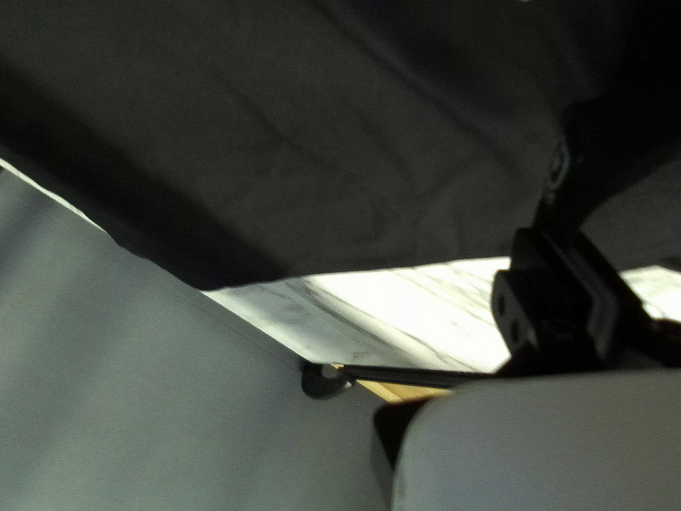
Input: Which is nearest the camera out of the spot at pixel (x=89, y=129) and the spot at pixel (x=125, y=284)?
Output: spot at pixel (x=89, y=129)
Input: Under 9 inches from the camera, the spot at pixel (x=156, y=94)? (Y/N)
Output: N
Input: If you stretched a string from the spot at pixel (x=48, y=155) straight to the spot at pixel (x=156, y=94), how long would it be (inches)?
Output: 7.7
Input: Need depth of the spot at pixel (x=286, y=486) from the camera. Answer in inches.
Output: 27.7
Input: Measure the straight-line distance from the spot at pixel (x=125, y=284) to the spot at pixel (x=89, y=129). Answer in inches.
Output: 10.7
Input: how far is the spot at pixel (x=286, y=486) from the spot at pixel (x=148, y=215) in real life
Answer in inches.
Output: 17.4
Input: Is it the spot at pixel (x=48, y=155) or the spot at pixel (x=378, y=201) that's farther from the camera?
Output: spot at pixel (x=48, y=155)
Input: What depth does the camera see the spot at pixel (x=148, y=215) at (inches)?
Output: 18.5
